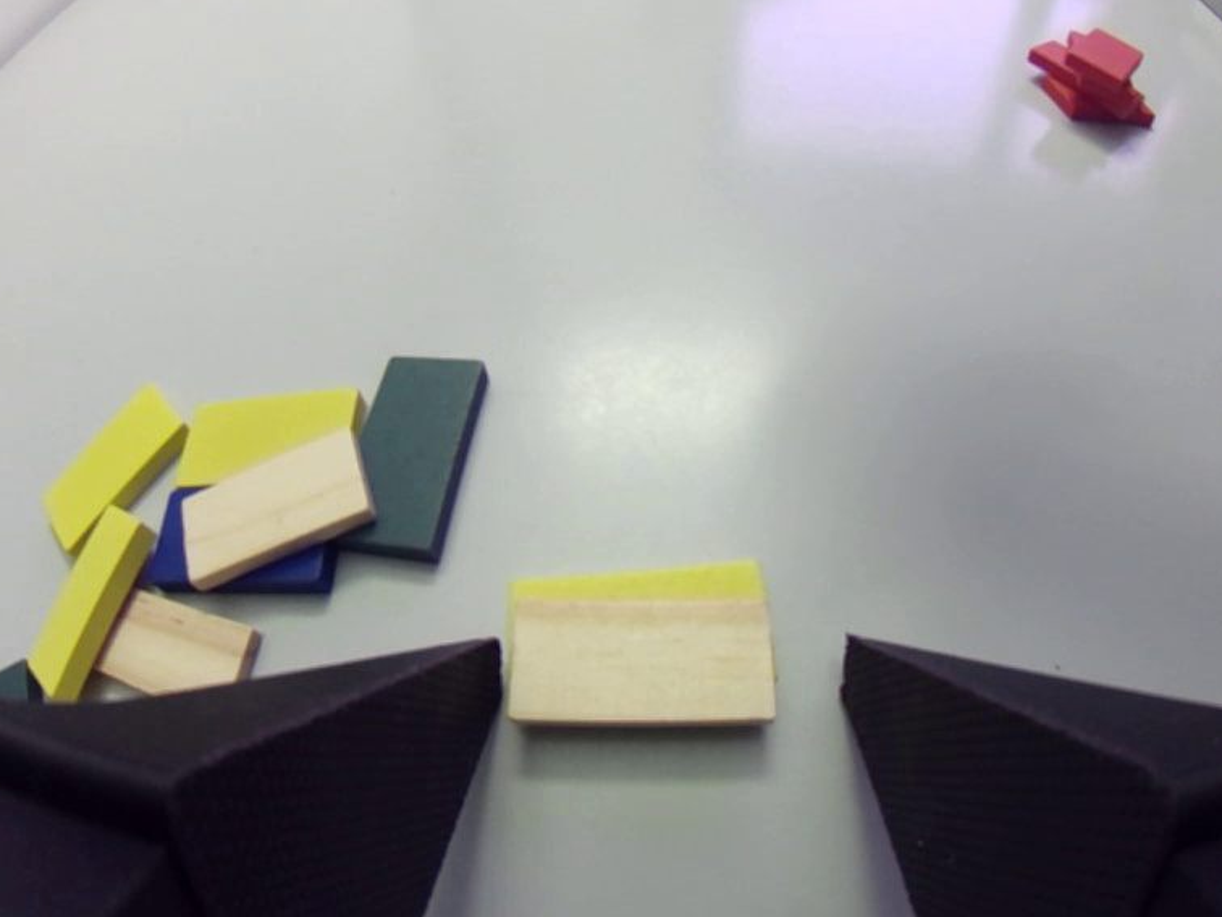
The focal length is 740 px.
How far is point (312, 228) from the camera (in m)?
0.175
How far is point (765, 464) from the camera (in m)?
0.136
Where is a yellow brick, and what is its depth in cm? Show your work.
Pixel: (634, 581)
Endpoints: (509, 589), (761, 579)
Size in pixels = sqrt((761 - 509)^2 + (589 - 579)^2) = 252 px
Actual size: about 4.3 cm
Depth = focal length * actual size / size in pixels = 740 * 4.3 / 252 = 12.6 cm
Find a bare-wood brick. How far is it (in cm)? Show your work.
Pixel: (640, 668)
Endpoints: (513, 661), (771, 661)
Size in pixels = 771 - 513 = 258 px
Actual size: about 4.1 cm
Depth = focal length * actual size / size in pixels = 740 * 4.1 / 258 = 11.8 cm
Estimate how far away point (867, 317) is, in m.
0.155
